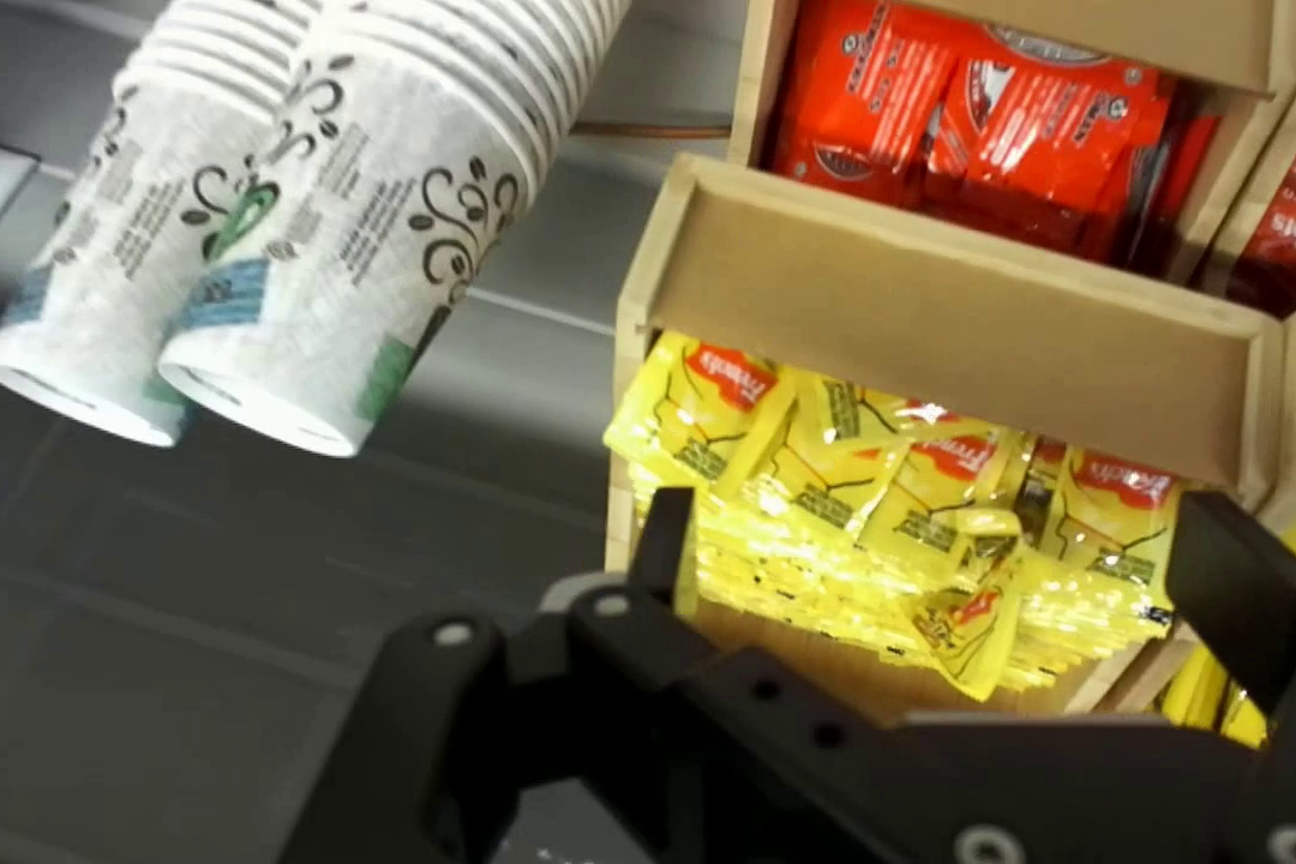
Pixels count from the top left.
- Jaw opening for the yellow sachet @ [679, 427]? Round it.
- 3 cm
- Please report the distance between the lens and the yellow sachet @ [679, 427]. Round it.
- 24 cm
